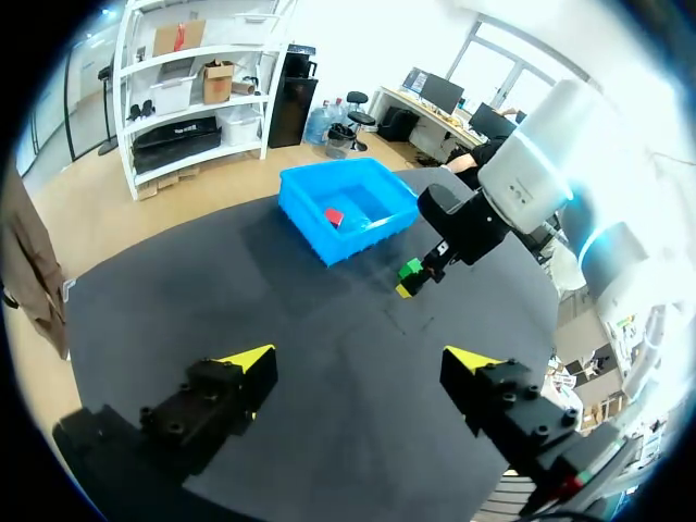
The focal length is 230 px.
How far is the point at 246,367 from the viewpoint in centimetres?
7.8

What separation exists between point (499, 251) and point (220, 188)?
160.6cm

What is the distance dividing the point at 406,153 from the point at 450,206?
2712 millimetres

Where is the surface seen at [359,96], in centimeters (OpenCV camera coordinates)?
(1.0, -173.9, 187.6)

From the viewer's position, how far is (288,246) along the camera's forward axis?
34.4 cm

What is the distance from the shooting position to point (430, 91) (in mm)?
1883

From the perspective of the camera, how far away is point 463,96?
7.606 feet

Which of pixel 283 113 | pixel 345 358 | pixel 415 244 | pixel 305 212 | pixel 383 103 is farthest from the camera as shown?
pixel 383 103

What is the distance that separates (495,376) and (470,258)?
0.725 ft

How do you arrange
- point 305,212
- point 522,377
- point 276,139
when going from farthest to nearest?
point 276,139 → point 305,212 → point 522,377

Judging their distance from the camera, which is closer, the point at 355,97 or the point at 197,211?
the point at 197,211

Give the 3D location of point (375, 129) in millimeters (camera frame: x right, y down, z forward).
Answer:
(228, -1803, 2648)

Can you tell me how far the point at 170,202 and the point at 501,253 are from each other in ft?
5.822

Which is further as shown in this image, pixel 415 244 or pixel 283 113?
pixel 283 113

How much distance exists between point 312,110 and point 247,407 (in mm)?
2323

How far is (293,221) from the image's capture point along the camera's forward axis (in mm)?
366

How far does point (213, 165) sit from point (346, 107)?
1459mm

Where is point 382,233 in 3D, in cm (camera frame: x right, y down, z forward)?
(4.0, -5.6, 38.5)

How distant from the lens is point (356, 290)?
0.337 m

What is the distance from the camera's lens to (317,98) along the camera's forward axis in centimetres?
176.3

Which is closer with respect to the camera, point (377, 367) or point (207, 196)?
point (377, 367)

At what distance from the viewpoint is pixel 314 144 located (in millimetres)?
2004

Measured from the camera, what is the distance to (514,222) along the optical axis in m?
0.194
